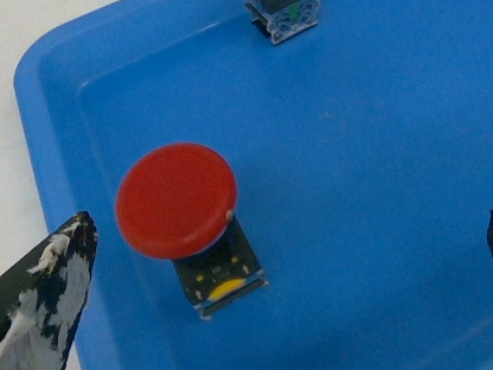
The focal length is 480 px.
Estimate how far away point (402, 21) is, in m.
0.286
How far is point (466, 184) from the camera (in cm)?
21.7
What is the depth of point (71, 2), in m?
0.346
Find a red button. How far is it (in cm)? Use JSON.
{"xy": [175, 198], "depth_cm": 14.5}
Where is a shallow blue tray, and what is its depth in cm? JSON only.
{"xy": [452, 89], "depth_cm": 25.1}
